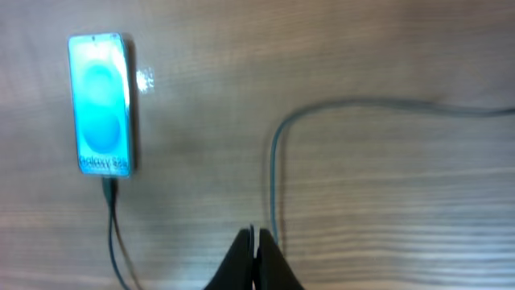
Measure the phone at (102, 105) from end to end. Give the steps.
Real span ≈ 14.7 cm
Endpoints: (97, 34), (107, 175)
Span in pixels = √((107 − 97)² + (175 − 34)²) = 141 px
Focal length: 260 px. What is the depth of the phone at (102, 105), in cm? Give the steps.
Distance from the camera = focal length × real span ÷ span in pixels = 260 × 14.7 ÷ 141 = 27.1 cm
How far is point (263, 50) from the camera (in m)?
0.24
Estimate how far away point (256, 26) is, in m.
0.24
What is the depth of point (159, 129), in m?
0.27
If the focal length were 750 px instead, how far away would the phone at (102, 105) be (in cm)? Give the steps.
Distance from the camera = focal length × real span ÷ span in pixels = 750 × 14.7 ÷ 141 = 78.2 cm
